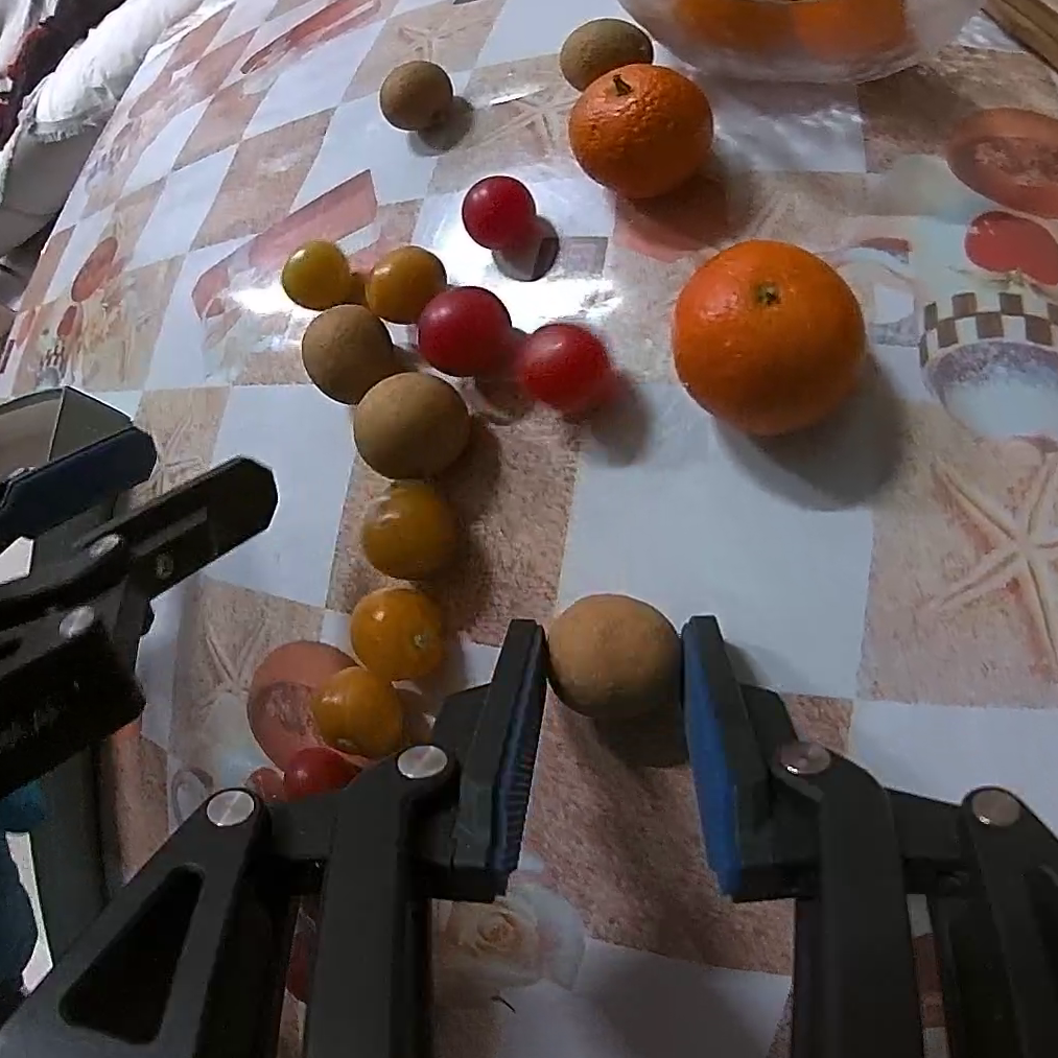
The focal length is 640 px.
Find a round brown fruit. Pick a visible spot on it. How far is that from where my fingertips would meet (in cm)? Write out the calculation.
Where the fingertips would meet: pixel (614, 657), depth ~ 12.9 cm
Round brown fruit: pixel (413, 423), depth ~ 13.9 cm
Forward = object depth - fingertip depth = 13.9 - 12.9 = 1.0 cm
Right of the fingertips ~ -4.5 cm
Down from the fingertips ~ -4.9 cm
Distance = sqrt(forward**2 + right**2 + down**2) = sqrt(1.0**2 + (-4.5)**2 + (-4.9)**2) = 6.7 cm
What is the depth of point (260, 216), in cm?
21.2
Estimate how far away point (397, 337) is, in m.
0.168
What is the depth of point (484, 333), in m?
0.147
